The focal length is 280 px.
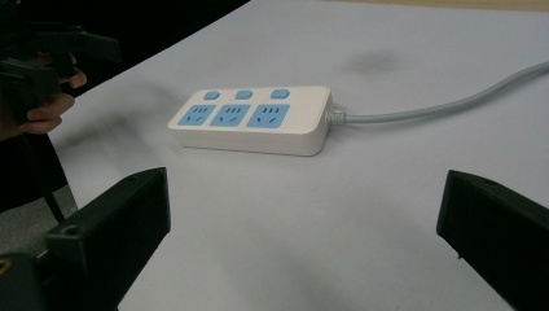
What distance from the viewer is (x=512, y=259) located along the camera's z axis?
0.222 feet

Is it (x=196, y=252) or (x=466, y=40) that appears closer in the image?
(x=196, y=252)

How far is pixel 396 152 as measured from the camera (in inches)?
8.77

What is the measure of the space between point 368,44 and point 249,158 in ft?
0.693

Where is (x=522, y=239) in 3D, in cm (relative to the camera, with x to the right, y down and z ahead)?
(5.8, 1.9, 6.4)

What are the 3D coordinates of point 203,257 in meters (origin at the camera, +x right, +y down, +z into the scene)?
(-0.052, 0.075, 0.208)

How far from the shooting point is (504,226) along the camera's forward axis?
0.225ft

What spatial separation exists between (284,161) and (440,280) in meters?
0.142

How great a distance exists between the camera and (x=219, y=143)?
27.5 cm

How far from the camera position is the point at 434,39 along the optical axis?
0.312m

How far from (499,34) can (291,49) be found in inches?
9.09

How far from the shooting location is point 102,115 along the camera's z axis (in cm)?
41.7

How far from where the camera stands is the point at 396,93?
26.9 centimetres

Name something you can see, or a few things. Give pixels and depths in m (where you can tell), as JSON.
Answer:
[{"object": "cable", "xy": [440, 108]}, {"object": "power strip", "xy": [253, 119], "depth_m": 0.256}]

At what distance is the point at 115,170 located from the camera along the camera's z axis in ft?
1.029

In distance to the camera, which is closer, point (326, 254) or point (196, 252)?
point (326, 254)

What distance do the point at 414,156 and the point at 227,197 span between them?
0.155 meters

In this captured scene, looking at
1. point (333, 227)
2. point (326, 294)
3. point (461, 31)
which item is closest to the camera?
point (326, 294)
